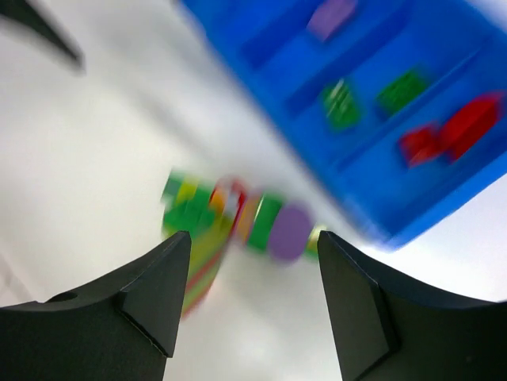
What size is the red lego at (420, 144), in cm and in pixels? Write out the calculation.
Physical size ~ 3.2 cm
Endpoints: (415, 130), (427, 160)
Apparent size = sqrt((427 - 415)**2 + (160 - 130)**2) = 32 px
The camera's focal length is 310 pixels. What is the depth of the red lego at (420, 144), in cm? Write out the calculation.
Depth = focal length * physical size / apparent size = 310 * 3.2 / 32 = 31.0 cm
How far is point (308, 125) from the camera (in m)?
0.356
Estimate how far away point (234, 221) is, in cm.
33.3
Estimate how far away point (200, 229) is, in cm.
26.1
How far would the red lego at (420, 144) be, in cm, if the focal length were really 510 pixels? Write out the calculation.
Depth = focal length * physical size / apparent size = 510 * 3.2 / 32 = 51.0 cm
